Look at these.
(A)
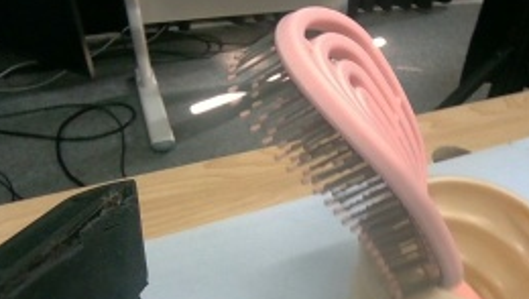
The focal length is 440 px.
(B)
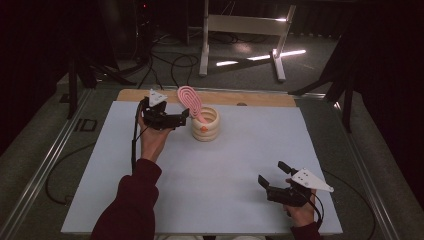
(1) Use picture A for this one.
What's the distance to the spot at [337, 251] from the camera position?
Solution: 31.0 centimeters
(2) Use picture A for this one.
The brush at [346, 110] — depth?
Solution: 10.8 centimeters
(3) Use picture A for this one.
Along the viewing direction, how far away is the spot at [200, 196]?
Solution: 38.4 centimeters
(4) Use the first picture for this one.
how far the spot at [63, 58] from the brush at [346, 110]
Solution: 162.3 centimeters
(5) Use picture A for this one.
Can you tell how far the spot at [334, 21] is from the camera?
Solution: 14.2 centimeters
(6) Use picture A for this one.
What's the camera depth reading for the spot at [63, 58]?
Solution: 156.0 centimeters
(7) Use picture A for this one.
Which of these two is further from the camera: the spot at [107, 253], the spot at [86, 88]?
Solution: the spot at [86, 88]
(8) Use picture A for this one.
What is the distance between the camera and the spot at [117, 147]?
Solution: 144.3 centimeters
